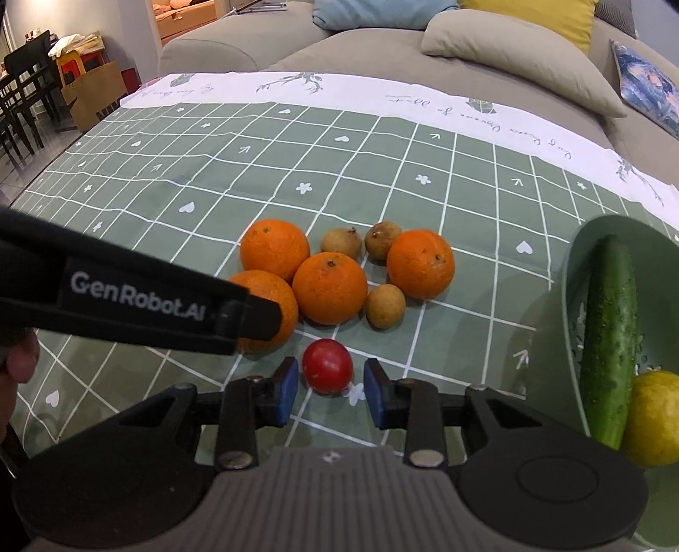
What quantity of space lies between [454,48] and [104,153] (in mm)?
642

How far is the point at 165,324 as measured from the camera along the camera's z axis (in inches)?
2.54

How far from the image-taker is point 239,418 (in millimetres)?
71

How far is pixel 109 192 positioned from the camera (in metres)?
0.29

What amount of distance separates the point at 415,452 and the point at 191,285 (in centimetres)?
6.1

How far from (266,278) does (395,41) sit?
27.86 inches

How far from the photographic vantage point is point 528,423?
0.213ft

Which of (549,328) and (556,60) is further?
(556,60)

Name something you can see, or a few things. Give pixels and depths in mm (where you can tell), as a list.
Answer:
- grey sofa [380,43]: 598 mm
- cardboard box [93,95]: 1181 mm
- small red tomato [328,366]: 157 mm
- yellow-green citrus [657,417]
- green bowl [574,256]
- cucumber [609,334]: 129 mm

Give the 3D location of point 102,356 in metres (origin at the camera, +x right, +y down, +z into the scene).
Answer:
(-0.167, 0.055, 0.180)

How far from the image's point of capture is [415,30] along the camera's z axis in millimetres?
703

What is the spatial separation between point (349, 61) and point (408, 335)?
21.68 inches

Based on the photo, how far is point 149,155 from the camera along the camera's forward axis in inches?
13.26

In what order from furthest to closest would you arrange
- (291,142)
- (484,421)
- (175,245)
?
1. (291,142)
2. (175,245)
3. (484,421)

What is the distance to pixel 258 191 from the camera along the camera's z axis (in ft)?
0.91

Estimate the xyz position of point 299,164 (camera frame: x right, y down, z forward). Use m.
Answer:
(-0.038, -0.107, 0.299)

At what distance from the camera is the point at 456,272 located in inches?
8.68

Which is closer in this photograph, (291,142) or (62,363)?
(62,363)
